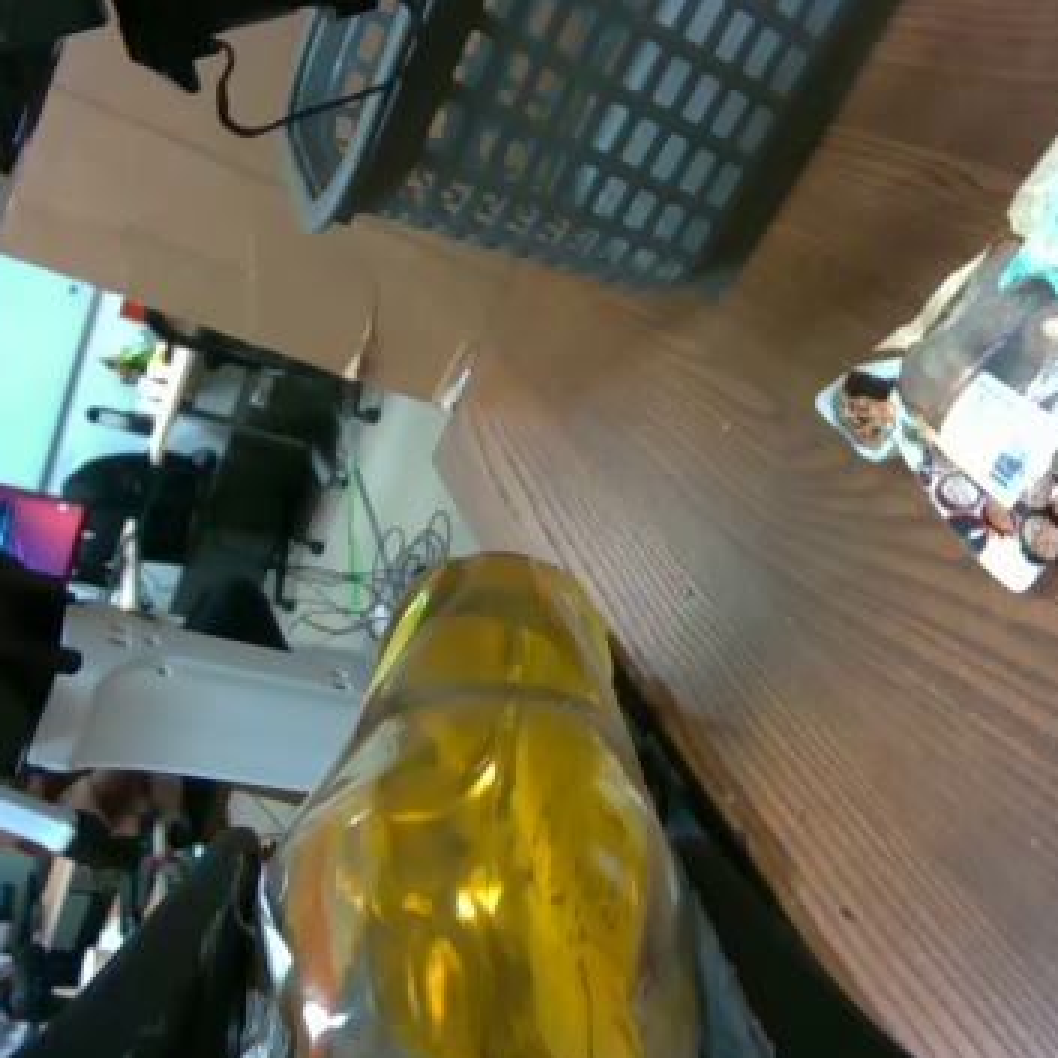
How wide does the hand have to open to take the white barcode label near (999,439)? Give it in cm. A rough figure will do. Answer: Roughly 5cm.
